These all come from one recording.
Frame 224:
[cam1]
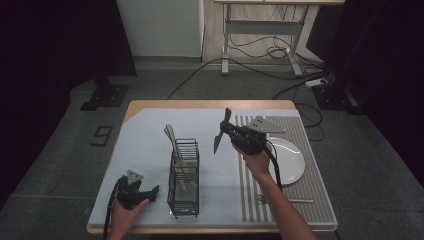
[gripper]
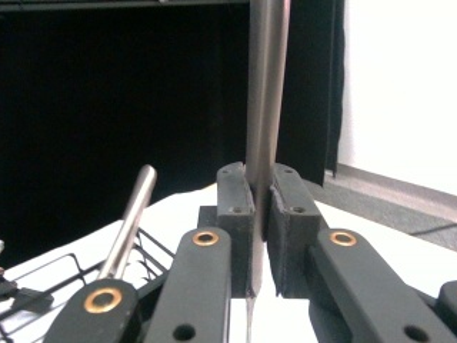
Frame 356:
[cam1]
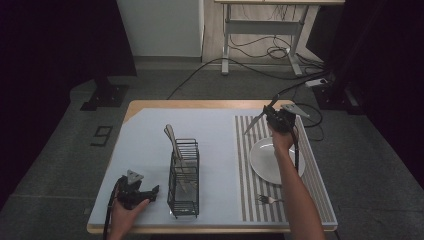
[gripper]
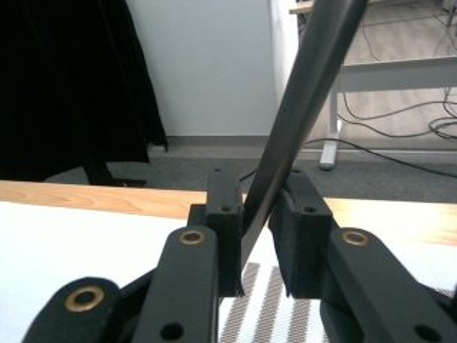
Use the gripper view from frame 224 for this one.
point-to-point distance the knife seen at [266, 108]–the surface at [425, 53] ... 5.8 feet
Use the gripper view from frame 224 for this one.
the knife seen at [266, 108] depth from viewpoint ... 0.3 feet
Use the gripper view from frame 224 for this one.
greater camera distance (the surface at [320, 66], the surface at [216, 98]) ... the surface at [216, 98]
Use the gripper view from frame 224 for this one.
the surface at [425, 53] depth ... 4.8 feet
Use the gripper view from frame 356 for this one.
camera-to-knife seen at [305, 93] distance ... 0.2 feet
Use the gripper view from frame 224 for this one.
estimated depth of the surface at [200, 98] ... 4.8 feet
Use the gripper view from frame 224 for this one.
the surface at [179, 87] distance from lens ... 4.5 feet
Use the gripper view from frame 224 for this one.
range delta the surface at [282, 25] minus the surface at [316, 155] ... -4.7 feet
